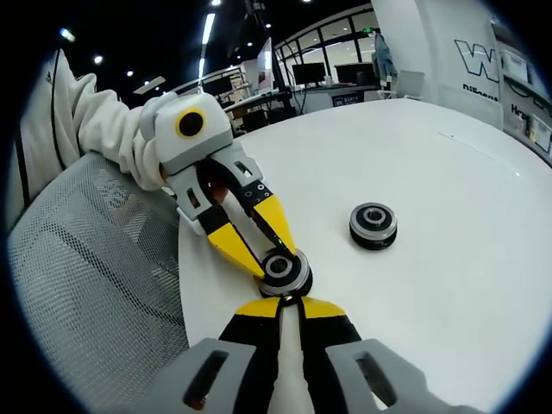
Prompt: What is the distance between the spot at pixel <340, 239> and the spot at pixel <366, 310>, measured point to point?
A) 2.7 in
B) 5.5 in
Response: A

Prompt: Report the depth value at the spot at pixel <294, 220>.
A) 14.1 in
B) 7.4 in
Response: B

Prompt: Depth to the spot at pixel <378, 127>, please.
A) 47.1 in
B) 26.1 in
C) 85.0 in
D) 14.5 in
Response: D

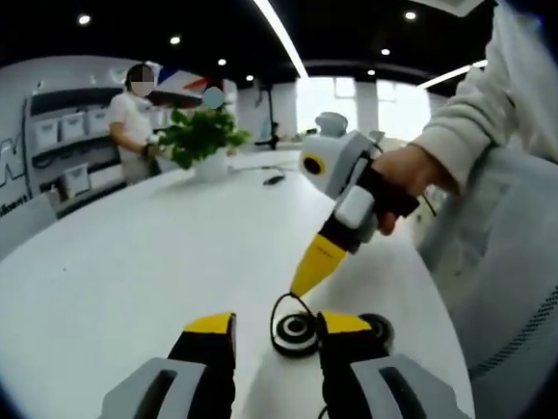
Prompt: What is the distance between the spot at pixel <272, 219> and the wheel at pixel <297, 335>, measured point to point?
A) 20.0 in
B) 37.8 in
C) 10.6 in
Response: C

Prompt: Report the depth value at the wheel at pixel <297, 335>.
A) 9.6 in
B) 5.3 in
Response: B

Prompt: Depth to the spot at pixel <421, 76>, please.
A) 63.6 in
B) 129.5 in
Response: B

